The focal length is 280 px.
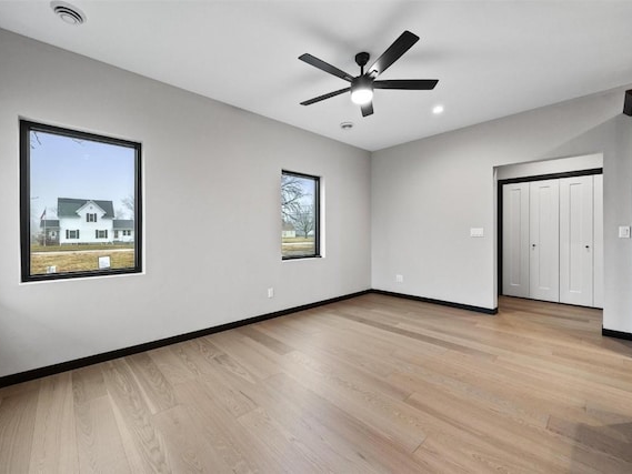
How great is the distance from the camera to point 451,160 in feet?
14.7

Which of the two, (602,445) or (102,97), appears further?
(102,97)

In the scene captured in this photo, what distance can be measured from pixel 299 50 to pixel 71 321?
303 cm

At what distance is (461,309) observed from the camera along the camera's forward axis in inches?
174

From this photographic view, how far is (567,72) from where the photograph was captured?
9.45 feet

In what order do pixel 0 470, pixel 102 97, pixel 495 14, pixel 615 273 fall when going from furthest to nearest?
pixel 615 273 → pixel 102 97 → pixel 495 14 → pixel 0 470

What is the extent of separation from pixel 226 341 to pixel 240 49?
283cm

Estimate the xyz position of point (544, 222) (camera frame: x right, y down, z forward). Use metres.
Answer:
(3.84, -0.24, 4.96)

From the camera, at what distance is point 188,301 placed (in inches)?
120

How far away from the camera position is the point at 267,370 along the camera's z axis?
2416 millimetres

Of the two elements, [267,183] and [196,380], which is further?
[267,183]

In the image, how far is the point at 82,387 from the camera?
2.07 metres

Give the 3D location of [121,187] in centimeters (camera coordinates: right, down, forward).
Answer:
(-194, -50, 272)

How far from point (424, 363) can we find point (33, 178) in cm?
372

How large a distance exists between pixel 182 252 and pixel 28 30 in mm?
2134

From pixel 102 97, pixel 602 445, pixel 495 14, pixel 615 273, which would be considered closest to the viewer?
pixel 602 445

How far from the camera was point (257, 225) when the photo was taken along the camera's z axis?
3.69m

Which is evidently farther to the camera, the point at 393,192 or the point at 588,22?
the point at 393,192

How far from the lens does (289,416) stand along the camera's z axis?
5.95ft

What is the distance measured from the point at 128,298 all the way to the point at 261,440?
1.90 m

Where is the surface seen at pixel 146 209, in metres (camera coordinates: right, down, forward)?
(-1.70, -0.28, 2.75)

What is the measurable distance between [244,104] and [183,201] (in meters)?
1.41

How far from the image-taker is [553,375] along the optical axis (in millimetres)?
2412
